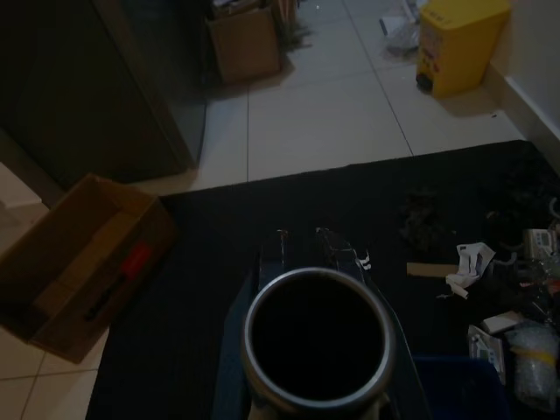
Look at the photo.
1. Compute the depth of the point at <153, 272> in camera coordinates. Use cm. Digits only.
104.0
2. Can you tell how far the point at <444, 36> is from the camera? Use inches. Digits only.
43.2
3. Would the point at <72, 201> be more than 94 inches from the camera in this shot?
no
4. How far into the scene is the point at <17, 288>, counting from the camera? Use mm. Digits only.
1024
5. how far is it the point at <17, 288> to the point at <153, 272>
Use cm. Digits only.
39.5
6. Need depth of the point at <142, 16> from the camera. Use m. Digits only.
1.001
